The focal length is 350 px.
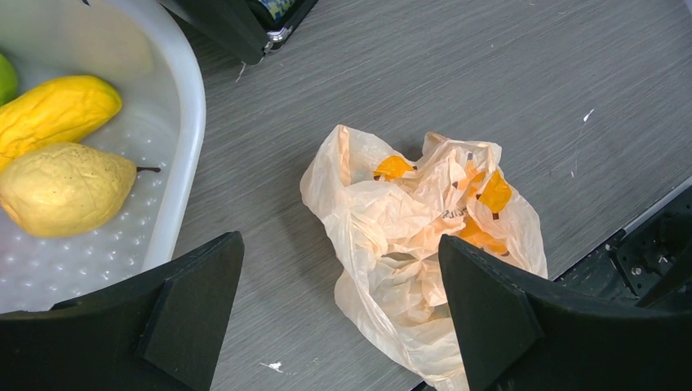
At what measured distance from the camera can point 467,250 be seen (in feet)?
0.389

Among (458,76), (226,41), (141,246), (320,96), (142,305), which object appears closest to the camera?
(142,305)

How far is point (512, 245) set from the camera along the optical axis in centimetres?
28.2

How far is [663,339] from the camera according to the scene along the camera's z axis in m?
0.048

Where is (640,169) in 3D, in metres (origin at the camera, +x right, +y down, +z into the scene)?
(0.406, -0.037, 0.481)

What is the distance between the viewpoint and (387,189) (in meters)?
0.266

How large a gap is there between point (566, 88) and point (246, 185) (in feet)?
1.414

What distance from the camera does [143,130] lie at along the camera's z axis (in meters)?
0.325

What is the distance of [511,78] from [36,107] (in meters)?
0.488

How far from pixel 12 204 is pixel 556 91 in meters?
0.570

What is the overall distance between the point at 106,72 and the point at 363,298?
0.909 feet

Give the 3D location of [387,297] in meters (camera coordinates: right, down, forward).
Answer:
(0.034, 0.084, 0.293)

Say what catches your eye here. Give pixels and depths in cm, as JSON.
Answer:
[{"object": "pale yellow pear", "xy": [61, 187], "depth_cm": 24.2}, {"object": "yellow fruit", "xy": [57, 110], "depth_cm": 27.4}]

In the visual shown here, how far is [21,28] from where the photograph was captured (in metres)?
0.256

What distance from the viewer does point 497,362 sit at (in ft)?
0.305

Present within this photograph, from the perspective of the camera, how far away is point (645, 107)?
0.498m

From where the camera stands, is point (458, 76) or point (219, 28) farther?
point (458, 76)

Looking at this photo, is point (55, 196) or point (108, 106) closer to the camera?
point (55, 196)
